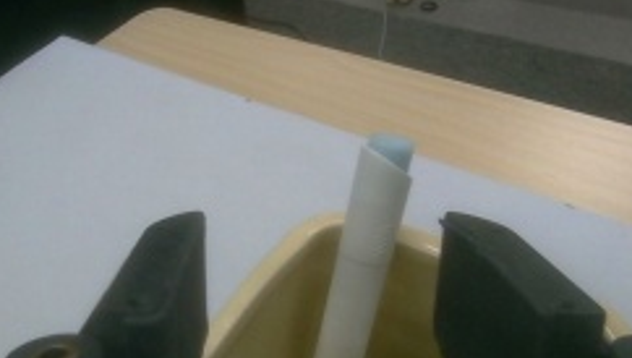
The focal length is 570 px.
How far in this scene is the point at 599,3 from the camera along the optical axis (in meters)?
1.618

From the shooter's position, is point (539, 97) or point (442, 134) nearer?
point (442, 134)

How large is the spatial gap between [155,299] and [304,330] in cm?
9.4

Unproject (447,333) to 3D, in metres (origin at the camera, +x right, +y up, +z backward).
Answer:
(0.022, -0.026, -0.097)

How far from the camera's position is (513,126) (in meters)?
0.358

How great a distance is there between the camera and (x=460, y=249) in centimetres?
9.3

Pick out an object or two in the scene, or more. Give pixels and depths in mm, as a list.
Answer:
- cup [254, 346]: 138 mm
- white pen [364, 283]: 118 mm

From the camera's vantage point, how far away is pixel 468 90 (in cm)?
38.9

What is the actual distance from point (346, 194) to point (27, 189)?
19.2 cm

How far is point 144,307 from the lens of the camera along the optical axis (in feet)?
0.228

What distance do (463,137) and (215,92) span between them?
163 mm

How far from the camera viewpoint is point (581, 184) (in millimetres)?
321

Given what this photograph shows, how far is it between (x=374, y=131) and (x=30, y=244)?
21.5cm

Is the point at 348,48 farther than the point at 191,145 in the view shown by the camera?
Yes

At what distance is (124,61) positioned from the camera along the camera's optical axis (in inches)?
16.62

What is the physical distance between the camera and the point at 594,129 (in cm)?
35.2

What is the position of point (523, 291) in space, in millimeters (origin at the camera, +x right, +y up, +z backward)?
(27, -15, -76)

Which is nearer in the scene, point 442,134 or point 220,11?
point 442,134
